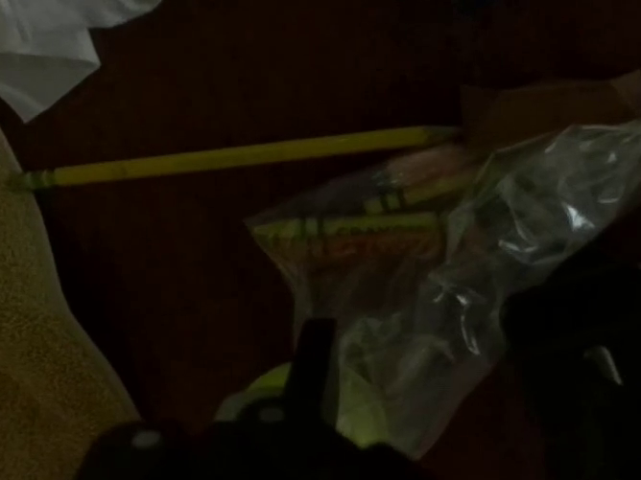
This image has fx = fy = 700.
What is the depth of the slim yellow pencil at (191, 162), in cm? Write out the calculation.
True size ~ 16.9 cm
Opposite edges: (20, 182), (457, 131)
Size in pixels = sqrt((457 - 20)**2 + (182 - 131)**2) = 440 px
Distance = focal length * true size / size in pixels = 700 * 16.9 / 440 = 26.9 cm
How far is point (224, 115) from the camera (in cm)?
26.4
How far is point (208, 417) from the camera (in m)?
0.32
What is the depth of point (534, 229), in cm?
21.3
